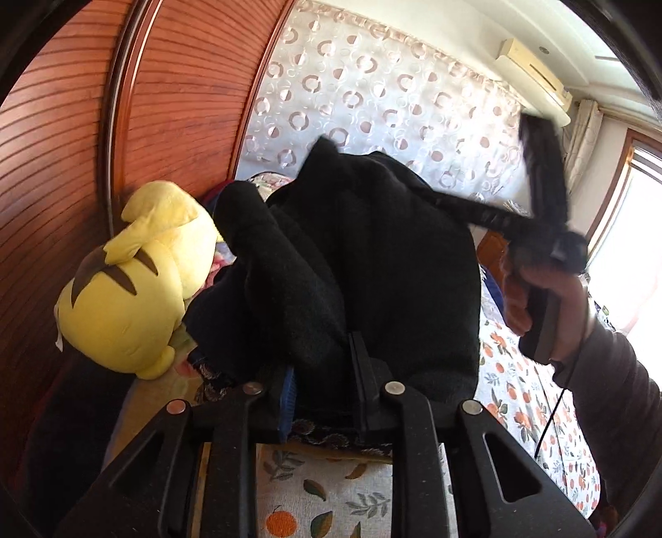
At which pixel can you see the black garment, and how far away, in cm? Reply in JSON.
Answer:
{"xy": [372, 256], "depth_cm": 15.8}

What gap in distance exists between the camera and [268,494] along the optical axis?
12.4 cm

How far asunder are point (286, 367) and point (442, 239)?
0.14 meters

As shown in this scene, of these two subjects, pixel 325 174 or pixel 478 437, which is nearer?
pixel 478 437

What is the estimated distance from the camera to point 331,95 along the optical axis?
59.26 inches

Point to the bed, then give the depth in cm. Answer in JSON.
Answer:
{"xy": [521, 397], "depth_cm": 28.1}

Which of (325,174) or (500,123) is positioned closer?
(325,174)

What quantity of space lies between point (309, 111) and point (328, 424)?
196.5 centimetres

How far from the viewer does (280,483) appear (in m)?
0.13

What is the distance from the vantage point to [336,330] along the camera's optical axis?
0.11 meters

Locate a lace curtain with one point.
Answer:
(372, 91)

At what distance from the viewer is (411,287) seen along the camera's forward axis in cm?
15.3

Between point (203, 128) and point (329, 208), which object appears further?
point (203, 128)

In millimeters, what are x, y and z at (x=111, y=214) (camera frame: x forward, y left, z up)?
(369, 434, 128)

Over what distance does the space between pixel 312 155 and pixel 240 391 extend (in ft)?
0.57

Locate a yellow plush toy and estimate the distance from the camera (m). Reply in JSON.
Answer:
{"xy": [124, 290], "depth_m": 0.273}

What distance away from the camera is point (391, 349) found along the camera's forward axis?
142mm

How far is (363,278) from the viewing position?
0.499ft

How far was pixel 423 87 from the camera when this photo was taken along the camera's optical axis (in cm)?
138.9

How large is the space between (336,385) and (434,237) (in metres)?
0.12

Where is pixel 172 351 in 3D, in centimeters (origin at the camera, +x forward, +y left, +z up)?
(38.2, 27.0, -13.0)
